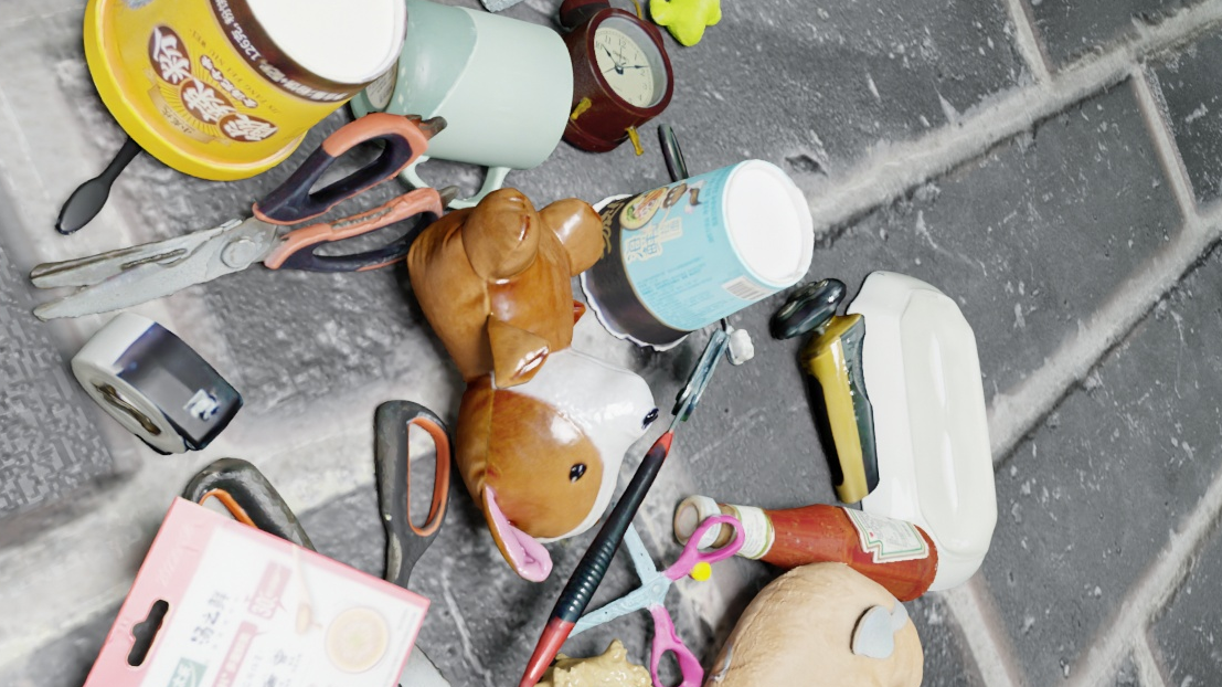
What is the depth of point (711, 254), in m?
0.586
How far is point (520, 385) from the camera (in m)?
0.486
